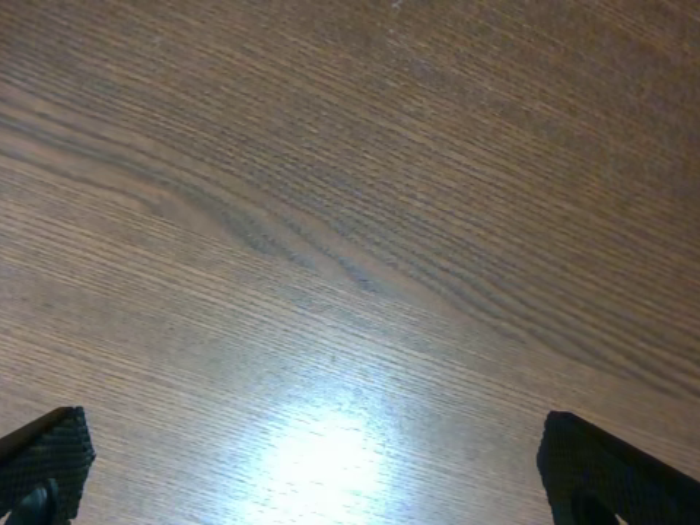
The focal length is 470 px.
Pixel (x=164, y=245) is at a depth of nineteen centimetres.
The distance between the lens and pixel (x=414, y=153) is twenty centimetres.
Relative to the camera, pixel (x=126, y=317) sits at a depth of twenty centimetres.
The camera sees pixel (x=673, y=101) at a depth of twenty-one centimetres.
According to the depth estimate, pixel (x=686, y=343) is twenty-four centimetres from the camera.
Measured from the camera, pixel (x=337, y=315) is twenty-one centimetres away.
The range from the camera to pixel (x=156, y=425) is twenty-one centimetres.
